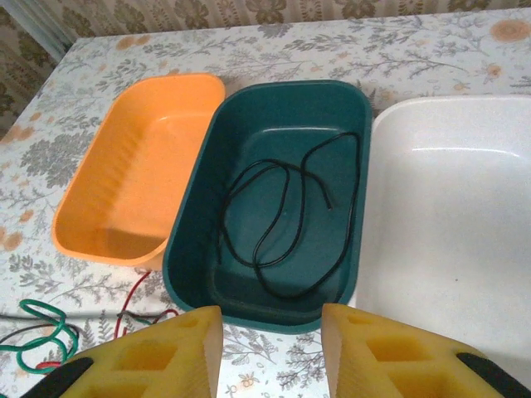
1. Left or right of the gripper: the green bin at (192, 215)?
Pretty sure it's left.
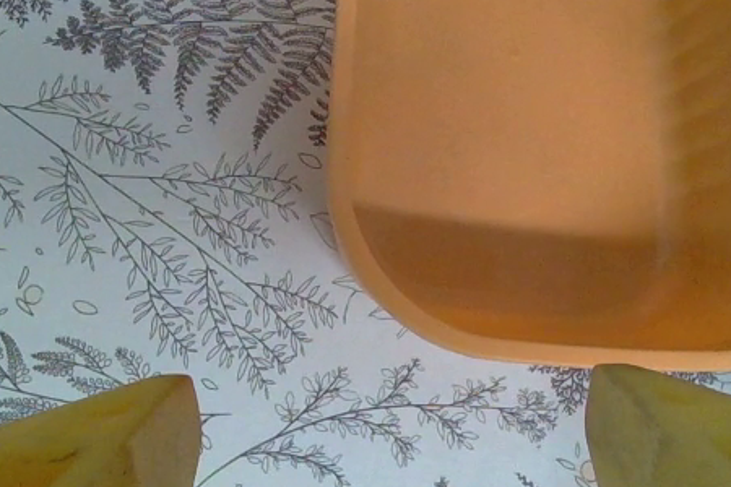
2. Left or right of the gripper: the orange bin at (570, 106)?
Pretty sure it's right.
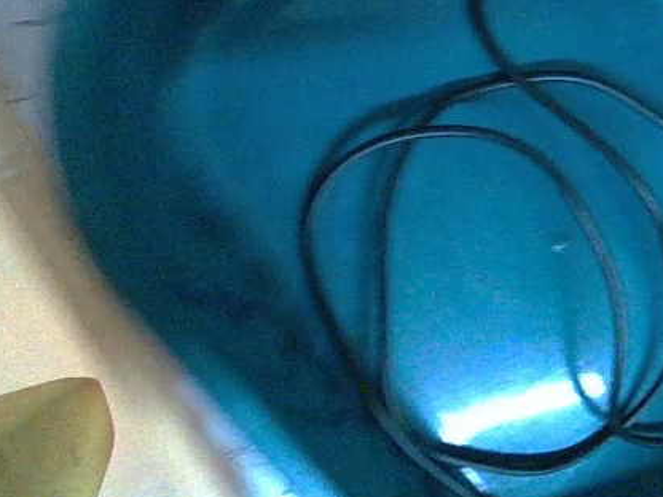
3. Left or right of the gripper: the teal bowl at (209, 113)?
Pretty sure it's left.
